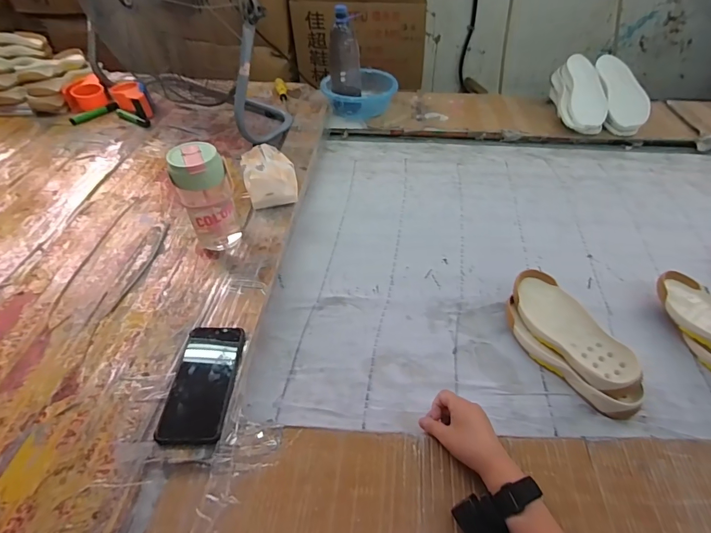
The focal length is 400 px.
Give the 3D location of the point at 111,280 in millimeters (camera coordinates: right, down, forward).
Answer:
(-415, 25, 726)

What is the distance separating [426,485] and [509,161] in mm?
840

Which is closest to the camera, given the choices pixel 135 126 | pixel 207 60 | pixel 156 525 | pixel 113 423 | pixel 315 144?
pixel 156 525

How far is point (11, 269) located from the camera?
0.75m

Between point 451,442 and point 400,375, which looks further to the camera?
point 400,375

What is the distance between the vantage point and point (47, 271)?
74.3 cm

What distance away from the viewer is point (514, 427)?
0.55 meters

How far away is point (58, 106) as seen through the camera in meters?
1.15

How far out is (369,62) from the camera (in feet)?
6.59

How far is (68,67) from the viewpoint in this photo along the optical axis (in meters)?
1.17

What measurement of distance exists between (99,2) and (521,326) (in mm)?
1251

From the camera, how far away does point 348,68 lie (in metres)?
1.08

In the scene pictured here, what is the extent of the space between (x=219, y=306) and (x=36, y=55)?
43.53 inches

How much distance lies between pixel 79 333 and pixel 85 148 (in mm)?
609

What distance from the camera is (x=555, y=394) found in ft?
1.89

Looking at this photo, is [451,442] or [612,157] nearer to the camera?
[451,442]

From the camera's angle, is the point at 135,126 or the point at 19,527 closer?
the point at 19,527

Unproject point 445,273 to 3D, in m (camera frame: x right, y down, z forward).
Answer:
(0.179, 0.013, 0.763)

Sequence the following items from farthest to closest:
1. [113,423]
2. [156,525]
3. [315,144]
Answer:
[315,144] > [113,423] > [156,525]

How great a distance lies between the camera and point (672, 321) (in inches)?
25.10

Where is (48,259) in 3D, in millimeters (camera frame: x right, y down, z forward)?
(-545, -13, 765)

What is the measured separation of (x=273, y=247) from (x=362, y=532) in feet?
1.58

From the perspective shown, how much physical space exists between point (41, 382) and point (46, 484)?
0.496 feet
